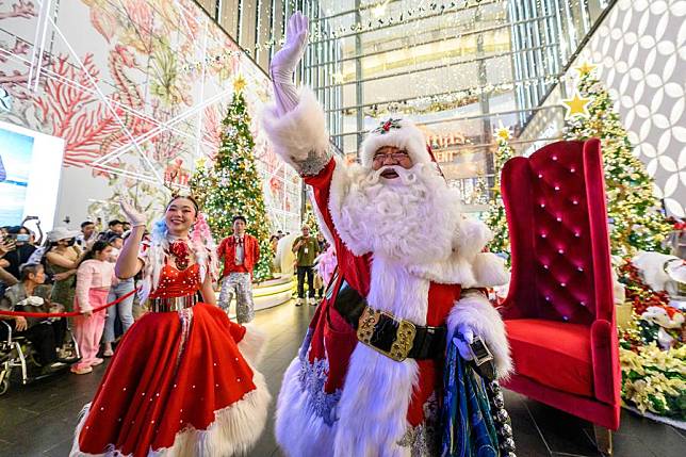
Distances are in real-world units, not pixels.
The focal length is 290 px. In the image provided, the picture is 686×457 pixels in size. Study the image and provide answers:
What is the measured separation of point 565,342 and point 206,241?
7.94 feet

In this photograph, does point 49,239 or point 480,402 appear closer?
point 480,402

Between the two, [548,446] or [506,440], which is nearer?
[506,440]

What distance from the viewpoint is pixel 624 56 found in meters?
6.34

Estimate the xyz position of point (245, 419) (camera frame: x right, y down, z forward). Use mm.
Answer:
(-529, 1034, 1582)

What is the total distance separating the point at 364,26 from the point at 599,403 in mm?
8894

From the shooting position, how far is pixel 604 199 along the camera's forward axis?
1726mm

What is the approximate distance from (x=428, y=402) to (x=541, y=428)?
4.91ft

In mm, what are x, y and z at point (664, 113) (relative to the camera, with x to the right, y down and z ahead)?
(5688, -2037, 5164)

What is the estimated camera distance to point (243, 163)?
19.9 feet

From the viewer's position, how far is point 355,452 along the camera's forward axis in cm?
99

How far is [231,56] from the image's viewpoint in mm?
9188

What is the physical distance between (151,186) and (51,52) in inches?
102

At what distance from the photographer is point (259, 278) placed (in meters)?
6.20

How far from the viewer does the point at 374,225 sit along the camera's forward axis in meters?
1.14

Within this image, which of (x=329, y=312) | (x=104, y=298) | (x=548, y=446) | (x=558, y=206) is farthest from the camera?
(x=104, y=298)

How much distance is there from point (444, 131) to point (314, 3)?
31.2 feet

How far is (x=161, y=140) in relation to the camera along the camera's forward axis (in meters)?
6.65

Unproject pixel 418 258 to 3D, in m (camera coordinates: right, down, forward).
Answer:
(0.28, 0.11, 1.11)

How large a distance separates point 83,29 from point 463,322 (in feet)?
25.1

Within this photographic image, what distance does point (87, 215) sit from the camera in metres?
5.21

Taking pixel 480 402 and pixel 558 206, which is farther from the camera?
pixel 558 206

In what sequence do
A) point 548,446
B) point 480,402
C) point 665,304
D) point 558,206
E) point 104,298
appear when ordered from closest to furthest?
point 480,402 → point 548,446 → point 558,206 → point 665,304 → point 104,298
